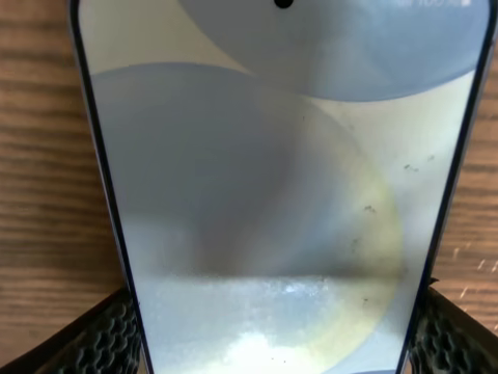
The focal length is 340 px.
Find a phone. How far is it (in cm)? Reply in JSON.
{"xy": [283, 108], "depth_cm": 6.8}
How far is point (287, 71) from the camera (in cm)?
6.5
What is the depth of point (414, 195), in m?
0.075
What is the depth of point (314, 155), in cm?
7.2
